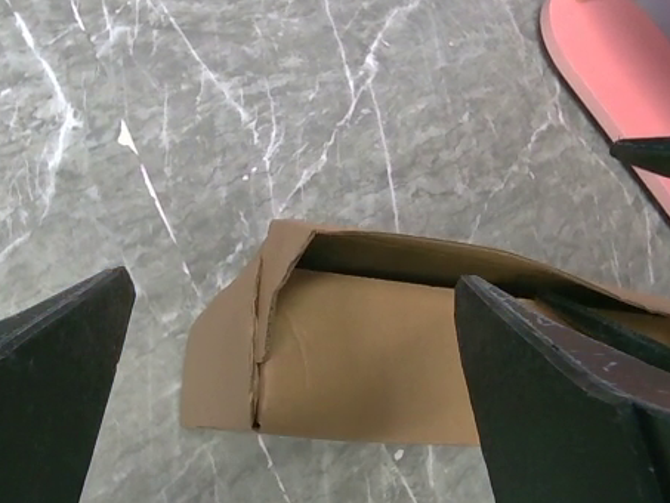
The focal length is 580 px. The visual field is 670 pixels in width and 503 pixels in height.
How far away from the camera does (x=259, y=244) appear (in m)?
0.421

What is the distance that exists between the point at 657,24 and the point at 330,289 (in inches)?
25.78

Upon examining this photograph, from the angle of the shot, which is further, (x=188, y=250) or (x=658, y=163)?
(x=188, y=250)

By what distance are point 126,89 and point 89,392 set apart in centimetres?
34.7

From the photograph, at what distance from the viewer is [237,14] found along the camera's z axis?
0.480 m

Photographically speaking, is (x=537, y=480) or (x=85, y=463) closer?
(x=537, y=480)

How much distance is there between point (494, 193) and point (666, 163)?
29.2 cm

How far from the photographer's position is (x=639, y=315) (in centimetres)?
25.3

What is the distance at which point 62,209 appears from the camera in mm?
375

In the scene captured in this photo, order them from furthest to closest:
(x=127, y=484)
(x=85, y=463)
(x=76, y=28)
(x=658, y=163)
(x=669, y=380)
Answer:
(x=76, y=28), (x=127, y=484), (x=658, y=163), (x=85, y=463), (x=669, y=380)

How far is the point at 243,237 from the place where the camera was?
0.418 meters

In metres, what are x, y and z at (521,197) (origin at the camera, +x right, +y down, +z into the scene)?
(0.171, -0.050, 0.537)

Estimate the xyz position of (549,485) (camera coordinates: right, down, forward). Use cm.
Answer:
(3.3, 3.7, 9.4)

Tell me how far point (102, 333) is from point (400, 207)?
0.369 m

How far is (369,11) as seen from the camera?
1.773ft

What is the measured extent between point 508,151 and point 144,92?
33.3 cm

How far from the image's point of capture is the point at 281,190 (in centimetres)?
44.2

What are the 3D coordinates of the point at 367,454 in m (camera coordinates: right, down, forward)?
(0.022, 0.138, 0.403)

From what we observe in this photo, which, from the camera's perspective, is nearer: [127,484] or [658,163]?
[658,163]

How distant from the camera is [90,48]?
16.44 inches

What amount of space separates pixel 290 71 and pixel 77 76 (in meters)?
0.169

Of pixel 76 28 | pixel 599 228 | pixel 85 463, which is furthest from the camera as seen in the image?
pixel 599 228

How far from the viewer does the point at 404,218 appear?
479 millimetres
